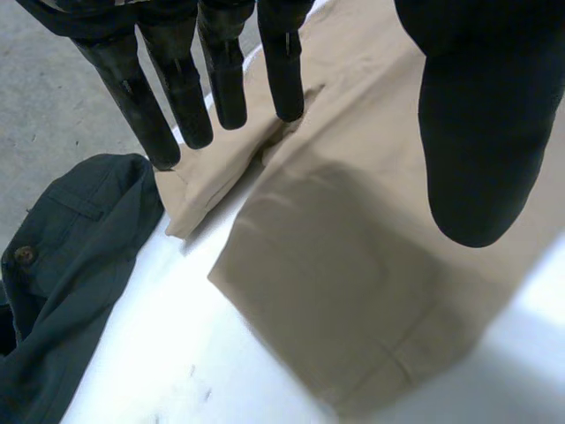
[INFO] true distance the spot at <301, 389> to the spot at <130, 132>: 645 millimeters
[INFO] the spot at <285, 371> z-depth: 183 millimeters
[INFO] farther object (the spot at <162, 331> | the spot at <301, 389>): the spot at <162, 331>
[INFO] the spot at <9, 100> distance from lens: 571 millimeters
